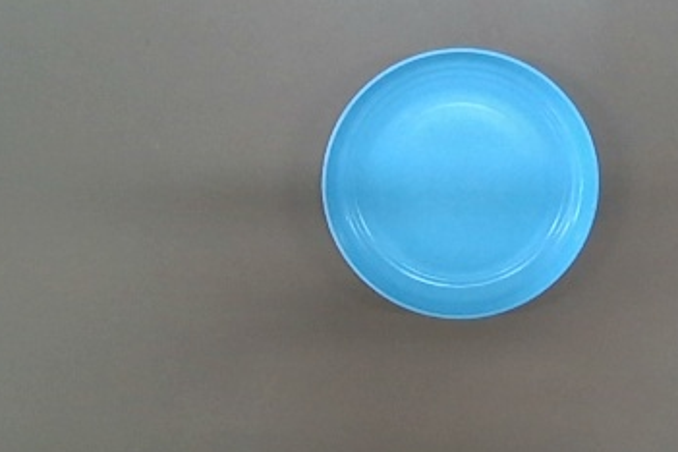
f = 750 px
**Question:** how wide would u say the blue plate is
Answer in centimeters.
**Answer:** 19.8

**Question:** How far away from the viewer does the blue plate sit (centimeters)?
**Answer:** 55.0

